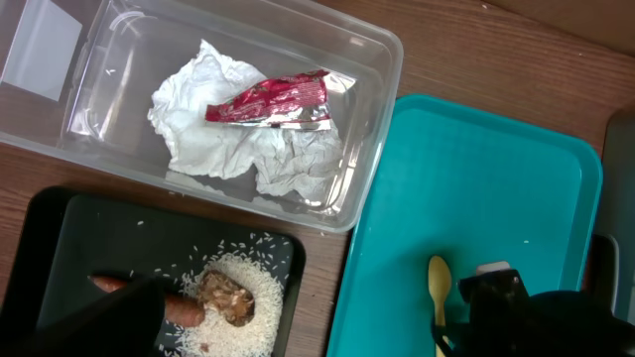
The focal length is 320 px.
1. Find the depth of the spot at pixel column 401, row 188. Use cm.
about 39.1 centimetres
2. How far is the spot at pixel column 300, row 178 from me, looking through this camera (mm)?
about 358 millimetres
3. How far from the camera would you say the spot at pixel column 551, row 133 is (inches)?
about 16.1 inches
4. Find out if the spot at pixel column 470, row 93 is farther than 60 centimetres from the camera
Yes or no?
no
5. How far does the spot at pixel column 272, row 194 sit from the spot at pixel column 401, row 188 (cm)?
about 15.5 centimetres
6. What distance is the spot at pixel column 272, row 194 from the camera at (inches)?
about 14.0 inches
